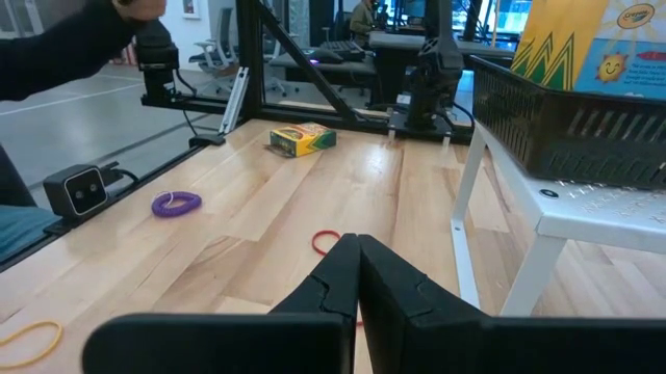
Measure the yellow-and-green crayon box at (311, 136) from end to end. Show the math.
True size ≈ 11.2 cm
Edge pixels: (273, 146), (334, 131)
Size in the image = √((334 − 273)² + (146 − 131)²) = 63 px
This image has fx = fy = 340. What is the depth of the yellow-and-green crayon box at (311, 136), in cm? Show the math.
Distance = focal length × true size ÷ size in the image = 340 × 11.2 ÷ 63 = 60.4 cm
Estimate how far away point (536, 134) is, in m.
0.187
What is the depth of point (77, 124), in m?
2.521
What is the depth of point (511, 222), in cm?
42.3
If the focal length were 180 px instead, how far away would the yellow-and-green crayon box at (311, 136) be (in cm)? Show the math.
Distance = focal length × true size ÷ size in the image = 180 × 11.2 ÷ 63 = 32.0 cm
